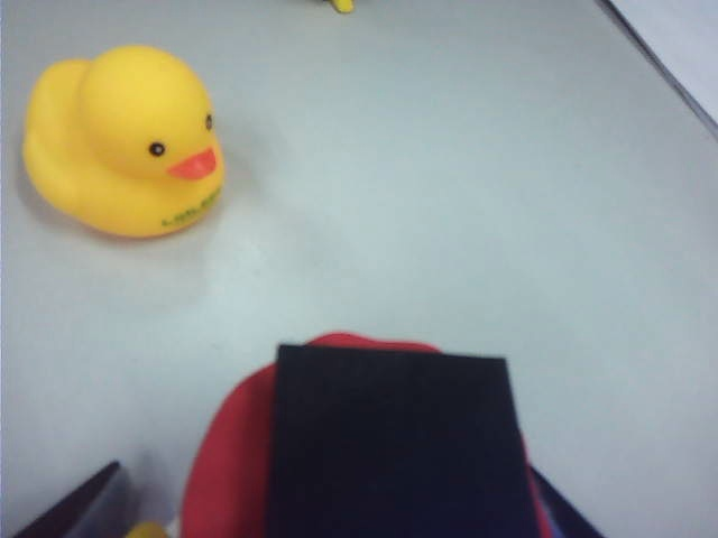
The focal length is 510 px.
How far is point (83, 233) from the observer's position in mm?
121

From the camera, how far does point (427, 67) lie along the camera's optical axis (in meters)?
0.185

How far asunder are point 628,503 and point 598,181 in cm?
10.4

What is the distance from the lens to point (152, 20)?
161 mm

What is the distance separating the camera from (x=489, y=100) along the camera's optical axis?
0.184 metres

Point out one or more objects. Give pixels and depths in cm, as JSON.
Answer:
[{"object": "yellow duck", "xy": [123, 139], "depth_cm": 10.4}]

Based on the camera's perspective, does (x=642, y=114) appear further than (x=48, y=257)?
Yes

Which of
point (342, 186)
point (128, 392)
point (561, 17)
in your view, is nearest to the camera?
point (128, 392)

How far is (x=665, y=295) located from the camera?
158mm

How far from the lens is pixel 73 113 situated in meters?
0.109

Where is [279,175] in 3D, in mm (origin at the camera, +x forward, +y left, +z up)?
(144, 25, 27)

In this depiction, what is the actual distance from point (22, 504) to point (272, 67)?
0.439 feet

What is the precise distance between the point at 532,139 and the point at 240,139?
0.100 metres

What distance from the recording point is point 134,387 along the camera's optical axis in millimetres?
107

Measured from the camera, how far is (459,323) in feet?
0.441

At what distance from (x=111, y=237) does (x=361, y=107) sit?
0.086m

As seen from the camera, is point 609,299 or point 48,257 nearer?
point 48,257

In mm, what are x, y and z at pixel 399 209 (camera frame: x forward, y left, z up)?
(149, -9, 18)
